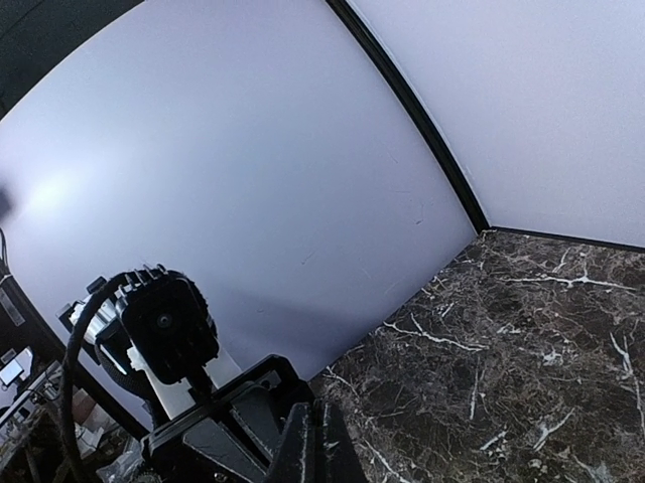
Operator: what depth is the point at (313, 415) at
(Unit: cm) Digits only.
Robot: 8.3
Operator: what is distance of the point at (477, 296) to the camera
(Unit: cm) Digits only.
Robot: 61.2
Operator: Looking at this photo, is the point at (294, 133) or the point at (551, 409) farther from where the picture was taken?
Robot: point at (294, 133)
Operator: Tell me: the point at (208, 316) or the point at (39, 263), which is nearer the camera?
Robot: point at (208, 316)
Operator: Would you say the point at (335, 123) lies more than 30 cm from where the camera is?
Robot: yep
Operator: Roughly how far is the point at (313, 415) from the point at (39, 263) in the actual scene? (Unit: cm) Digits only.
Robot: 80.7
